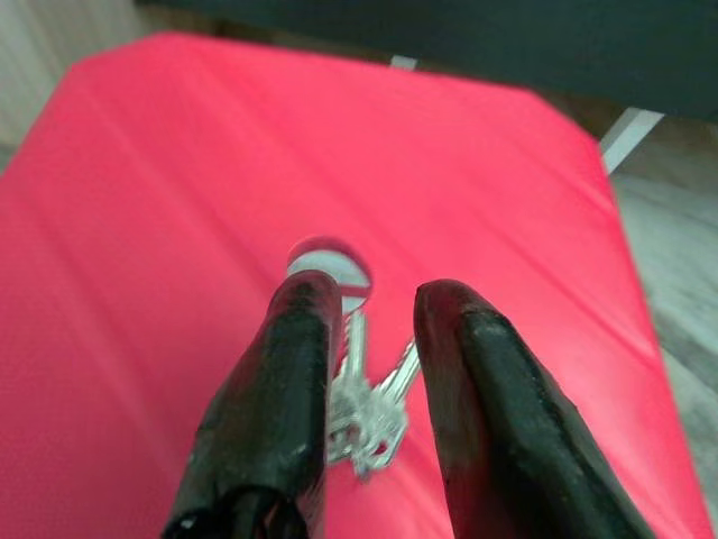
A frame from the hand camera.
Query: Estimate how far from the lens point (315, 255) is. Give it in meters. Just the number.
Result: 0.172
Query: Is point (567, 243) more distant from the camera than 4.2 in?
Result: yep
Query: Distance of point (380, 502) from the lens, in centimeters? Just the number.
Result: 13.0
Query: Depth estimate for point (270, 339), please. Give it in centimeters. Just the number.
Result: 6.7
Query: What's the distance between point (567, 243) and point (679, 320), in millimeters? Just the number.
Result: 681
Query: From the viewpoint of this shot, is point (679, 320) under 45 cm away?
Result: nope
